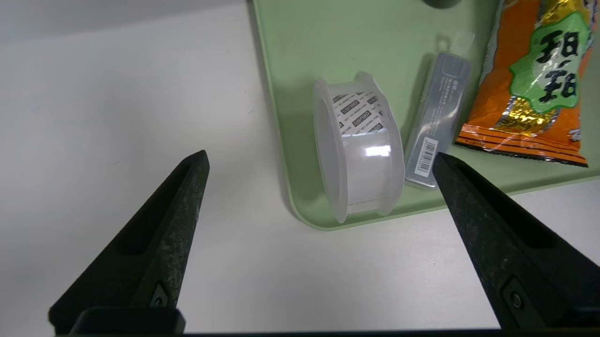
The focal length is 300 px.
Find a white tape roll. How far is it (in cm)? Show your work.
Pixel: (357, 134)
Endpoints: (349, 82), (369, 210)
Apparent size = sqrt((369 - 349)^2 + (210 - 82)^2) = 130 px
Physical size: about 8.5 cm
Distance = focal length * physical size / apparent size = 300 * 8.5 / 130 = 19.6 cm
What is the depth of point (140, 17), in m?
0.285
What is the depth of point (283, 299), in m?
0.271
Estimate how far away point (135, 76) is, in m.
0.281
